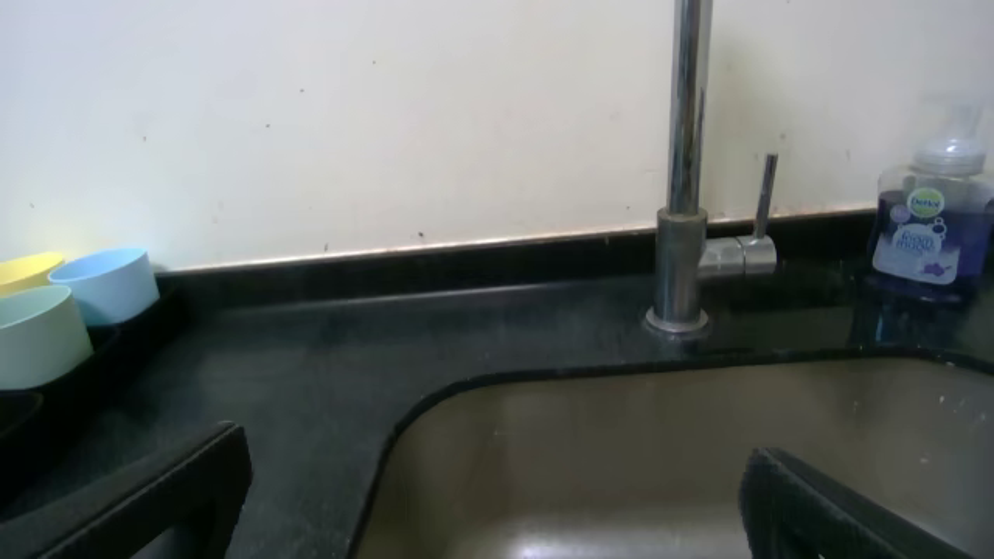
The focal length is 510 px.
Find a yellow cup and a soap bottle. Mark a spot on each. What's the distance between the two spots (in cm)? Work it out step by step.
Yellow cup: pixel (25, 270), depth ≈ 50.3 cm
Soap bottle: pixel (929, 235), depth ≈ 39.0 cm
Offset across the image ≈ 80.3 cm
Depth offset = 50.3 − 39.0 = 11.3 cm
Straight-line distance = √(offset across the image² + depth offset²) = √(80.3² + 11.3²) = 81.1 cm
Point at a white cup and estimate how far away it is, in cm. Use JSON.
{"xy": [47, 347], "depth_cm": 38.7}
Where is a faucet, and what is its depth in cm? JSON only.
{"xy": [695, 258], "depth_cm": 38.4}
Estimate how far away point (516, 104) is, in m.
0.449
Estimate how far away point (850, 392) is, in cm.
38.3
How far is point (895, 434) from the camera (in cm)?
38.6
